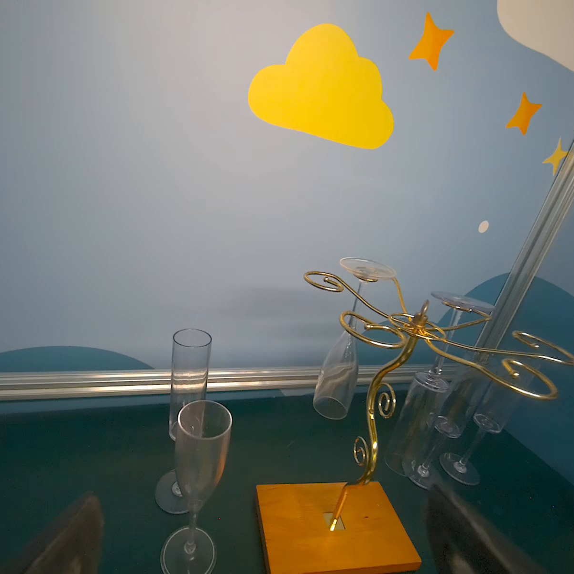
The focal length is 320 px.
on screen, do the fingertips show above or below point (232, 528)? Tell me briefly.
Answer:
In the frame, the fingertips are above point (232, 528).
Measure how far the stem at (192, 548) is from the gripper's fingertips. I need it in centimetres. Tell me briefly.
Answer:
The stem at (192, 548) is 38.2cm away.
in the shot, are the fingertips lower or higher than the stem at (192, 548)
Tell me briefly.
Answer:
In the shot, the fingertips appear higher than the stem at (192, 548).
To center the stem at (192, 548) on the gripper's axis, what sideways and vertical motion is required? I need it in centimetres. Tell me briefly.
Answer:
Move the gripper 8.4cm to the left and 33.2cm down.
